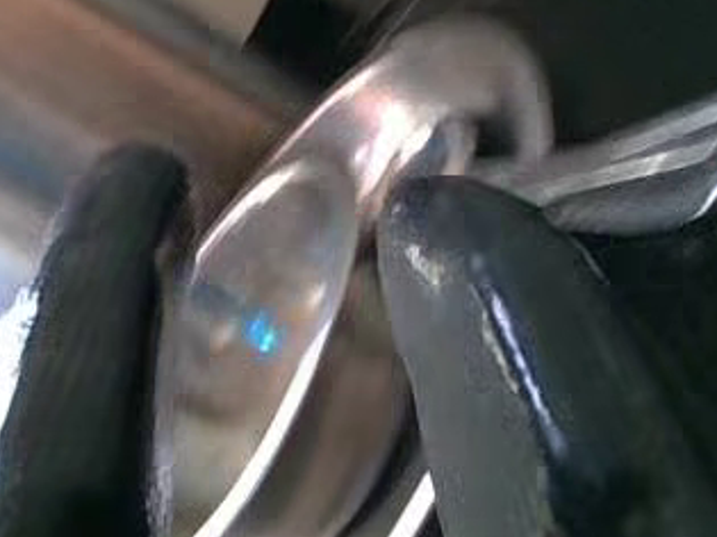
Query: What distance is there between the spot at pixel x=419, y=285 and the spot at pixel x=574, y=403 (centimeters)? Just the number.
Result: 2.6
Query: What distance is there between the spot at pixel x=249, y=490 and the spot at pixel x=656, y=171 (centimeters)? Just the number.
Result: 9.9
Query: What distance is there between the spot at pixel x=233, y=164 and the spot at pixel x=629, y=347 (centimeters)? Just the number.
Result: 26.5
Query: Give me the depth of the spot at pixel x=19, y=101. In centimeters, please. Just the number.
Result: 29.5
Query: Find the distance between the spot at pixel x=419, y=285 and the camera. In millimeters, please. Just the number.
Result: 87
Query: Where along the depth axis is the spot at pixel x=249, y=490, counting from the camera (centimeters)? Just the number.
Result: 16.9
